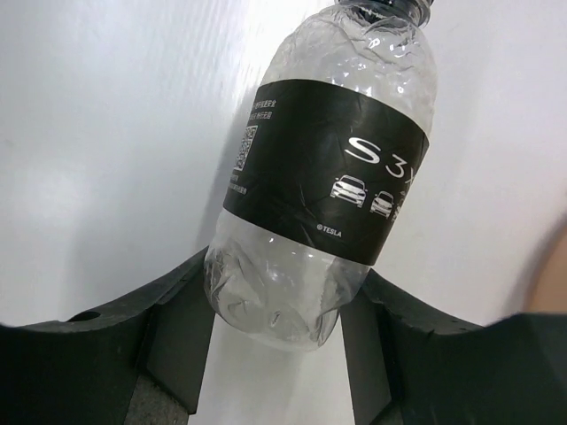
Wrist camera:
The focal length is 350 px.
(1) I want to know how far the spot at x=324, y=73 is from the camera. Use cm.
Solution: 9.6 cm
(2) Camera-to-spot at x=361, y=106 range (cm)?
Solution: 9.2 cm
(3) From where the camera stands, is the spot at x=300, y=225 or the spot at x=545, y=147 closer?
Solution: The spot at x=300, y=225
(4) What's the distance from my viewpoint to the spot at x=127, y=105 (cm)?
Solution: 16.6 cm
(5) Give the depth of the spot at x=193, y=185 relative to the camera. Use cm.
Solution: 17.9 cm
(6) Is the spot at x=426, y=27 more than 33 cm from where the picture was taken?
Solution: No
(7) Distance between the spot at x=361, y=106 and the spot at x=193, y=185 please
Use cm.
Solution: 11.2 cm
